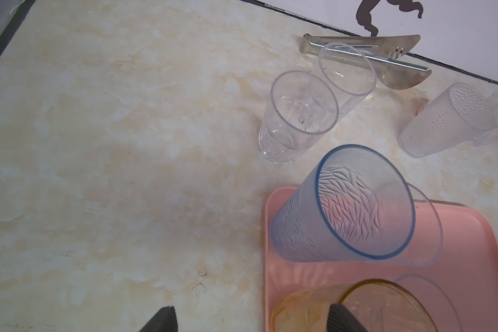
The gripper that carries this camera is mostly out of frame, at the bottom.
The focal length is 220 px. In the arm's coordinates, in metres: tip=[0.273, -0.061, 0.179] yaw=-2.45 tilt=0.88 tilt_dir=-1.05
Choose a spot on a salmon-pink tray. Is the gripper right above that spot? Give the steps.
Salmon-pink tray: pixel (462, 288)
Where the gripper would land: (217, 303)
Error right in the image ~ 0.350 m
Error up in the image ~ 0.012 m
Image right, in the arm's axes = (cos(yaw), sin(yaw)) = (cos(-2.45), sin(-2.45)) = (-0.770, -0.638)
Image up, in the arm's axes = (-sin(yaw), cos(yaw)) = (0.638, -0.770)
Move = error right * image right + error up * image up = 0.350 * (-0.770, -0.638) + 0.012 * (0.638, -0.770) = (-0.262, -0.233) m
Target = tip + move = (0.273, -0.061) + (-0.262, -0.233) = (0.011, -0.294) m
Length of the move = sqrt((-0.262)**2 + (-0.233)**2) = 0.351 m
Lined up (within 0.02 m)? 0.351 >= 0.02, so no
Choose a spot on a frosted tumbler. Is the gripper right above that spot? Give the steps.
Frosted tumbler: pixel (455, 118)
Where the gripper would land: (217, 303)
Error right in the image ~ 0.301 m
Error up in the image ~ 0.210 m
Image right, in the arm's axes = (cos(yaw), sin(yaw)) = (cos(-2.45), sin(-2.45)) = (-0.770, -0.638)
Image up, in the arm's axes = (-sin(yaw), cos(yaw)) = (0.638, -0.770)
Move = error right * image right + error up * image up = 0.301 * (-0.770, -0.638) + 0.210 * (0.638, -0.770) = (-0.098, -0.354) m
Target = tip + move = (0.273, -0.061) + (-0.098, -0.354) = (0.175, -0.415) m
Length of the move = sqrt((-0.098)**2 + (-0.354)**2) = 0.367 m
Lined up (within 0.02 m)? 0.367 >= 0.02, so no
